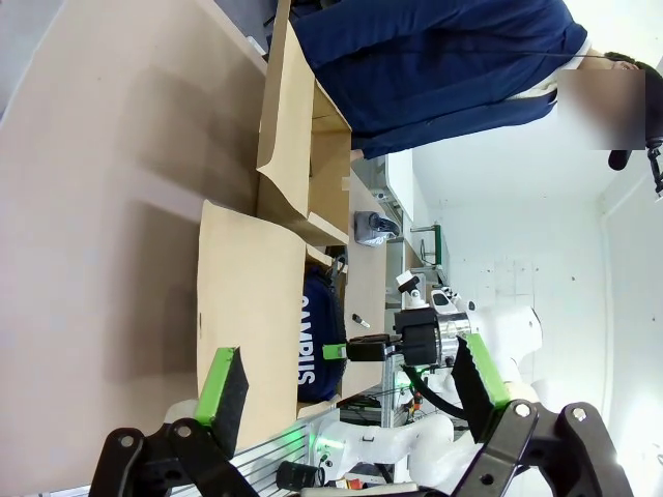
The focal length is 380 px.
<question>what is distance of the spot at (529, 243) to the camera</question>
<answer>approx. 355.2cm</answer>
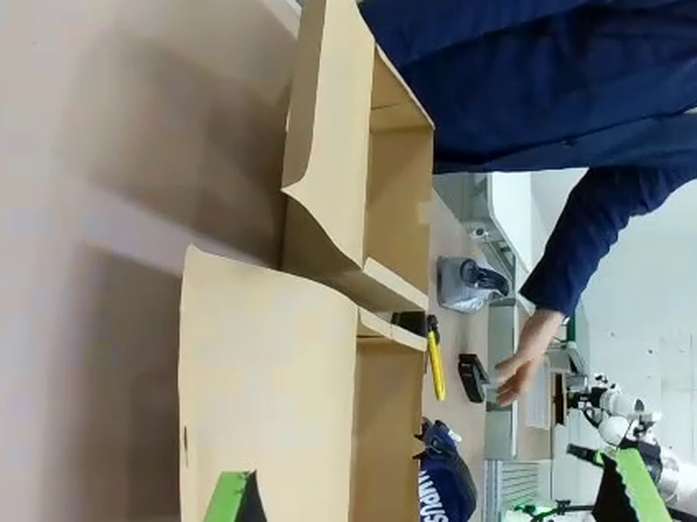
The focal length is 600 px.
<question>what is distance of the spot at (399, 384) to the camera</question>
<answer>approx. 66.8cm</answer>
